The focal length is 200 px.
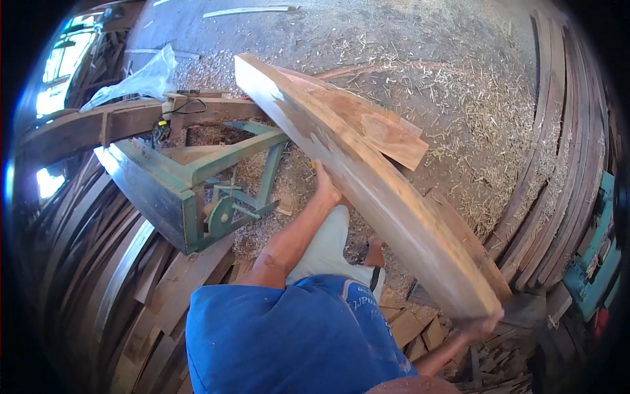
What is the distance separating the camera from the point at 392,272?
50.73 inches

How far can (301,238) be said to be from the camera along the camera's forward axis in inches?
16.87

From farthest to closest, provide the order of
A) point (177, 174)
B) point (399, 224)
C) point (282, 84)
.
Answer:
point (282, 84), point (177, 174), point (399, 224)

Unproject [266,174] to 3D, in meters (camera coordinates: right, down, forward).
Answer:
(-0.268, -0.140, 0.968)

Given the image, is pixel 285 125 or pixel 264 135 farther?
pixel 264 135

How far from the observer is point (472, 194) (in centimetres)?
93.4

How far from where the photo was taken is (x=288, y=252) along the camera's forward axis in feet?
1.321

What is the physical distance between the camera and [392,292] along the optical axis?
52.24 inches

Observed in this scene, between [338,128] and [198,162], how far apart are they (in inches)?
15.57

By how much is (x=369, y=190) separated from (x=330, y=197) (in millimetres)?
102

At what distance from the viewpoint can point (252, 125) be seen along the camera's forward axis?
939mm

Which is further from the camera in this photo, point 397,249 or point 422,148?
point 422,148

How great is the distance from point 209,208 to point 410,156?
0.808 m

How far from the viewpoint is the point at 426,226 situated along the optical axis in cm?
37.4

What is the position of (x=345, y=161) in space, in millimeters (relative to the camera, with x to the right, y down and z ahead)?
(60, -99, 478)

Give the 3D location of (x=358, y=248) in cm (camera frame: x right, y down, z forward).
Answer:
(25.0, 30.2, 130.3)

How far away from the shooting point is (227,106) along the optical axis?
706 mm

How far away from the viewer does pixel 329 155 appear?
0.520 m

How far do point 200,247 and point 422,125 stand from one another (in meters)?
1.124

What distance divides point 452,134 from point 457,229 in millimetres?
508

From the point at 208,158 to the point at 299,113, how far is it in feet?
0.972

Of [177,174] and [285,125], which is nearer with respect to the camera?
[177,174]

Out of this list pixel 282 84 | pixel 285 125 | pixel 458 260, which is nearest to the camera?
pixel 458 260
